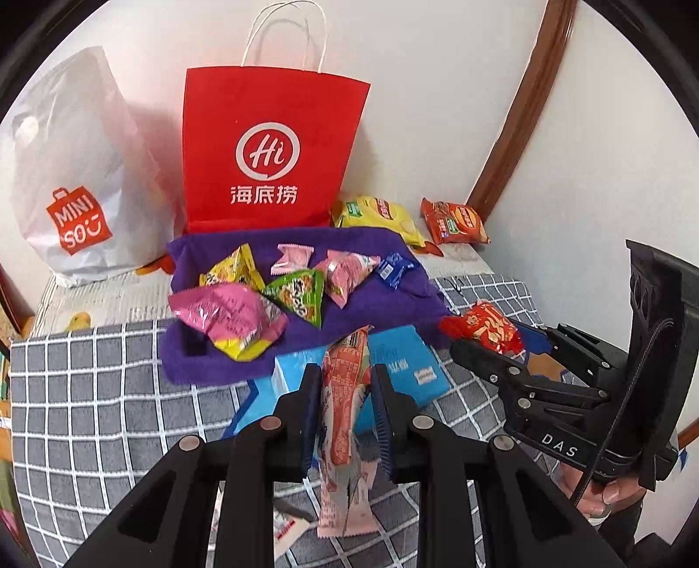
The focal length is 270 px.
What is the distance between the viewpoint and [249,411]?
0.236 m

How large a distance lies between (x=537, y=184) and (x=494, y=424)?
577 millimetres

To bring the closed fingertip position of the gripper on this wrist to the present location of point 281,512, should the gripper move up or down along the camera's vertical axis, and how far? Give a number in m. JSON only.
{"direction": "down", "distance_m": 0.147}

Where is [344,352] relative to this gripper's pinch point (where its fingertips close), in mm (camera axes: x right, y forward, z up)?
(0, -5, 12)

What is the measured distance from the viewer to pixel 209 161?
276 millimetres

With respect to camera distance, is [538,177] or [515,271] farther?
[515,271]

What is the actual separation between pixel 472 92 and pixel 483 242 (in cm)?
38.2

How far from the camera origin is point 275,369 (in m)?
0.239

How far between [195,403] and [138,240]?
0.230 meters

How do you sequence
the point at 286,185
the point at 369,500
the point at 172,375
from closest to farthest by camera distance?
the point at 369,500, the point at 172,375, the point at 286,185

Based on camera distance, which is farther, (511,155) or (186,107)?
(511,155)

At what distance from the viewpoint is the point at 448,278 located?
1.489 feet

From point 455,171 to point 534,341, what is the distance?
559mm

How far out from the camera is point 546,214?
1.624 ft

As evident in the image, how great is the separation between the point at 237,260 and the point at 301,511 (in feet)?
0.877

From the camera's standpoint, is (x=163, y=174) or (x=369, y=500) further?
(x=163, y=174)

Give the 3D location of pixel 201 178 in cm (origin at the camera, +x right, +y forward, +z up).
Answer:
(-18.8, 29.0, 16.4)

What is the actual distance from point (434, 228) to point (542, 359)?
0.360 meters

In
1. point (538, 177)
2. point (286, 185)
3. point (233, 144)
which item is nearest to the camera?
point (233, 144)

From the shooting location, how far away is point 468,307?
0.424m

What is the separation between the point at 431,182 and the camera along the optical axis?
578mm

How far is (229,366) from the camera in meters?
0.231

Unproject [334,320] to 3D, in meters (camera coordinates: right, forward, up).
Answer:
(-0.013, 0.335, -0.021)

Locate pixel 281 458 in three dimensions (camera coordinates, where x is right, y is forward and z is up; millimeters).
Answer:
(-18, 65, -43)

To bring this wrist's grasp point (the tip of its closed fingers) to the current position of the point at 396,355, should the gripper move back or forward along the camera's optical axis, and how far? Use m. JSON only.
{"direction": "forward", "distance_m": 0.123}

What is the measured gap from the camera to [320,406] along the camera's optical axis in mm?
103

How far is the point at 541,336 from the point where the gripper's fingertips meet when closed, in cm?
14.9
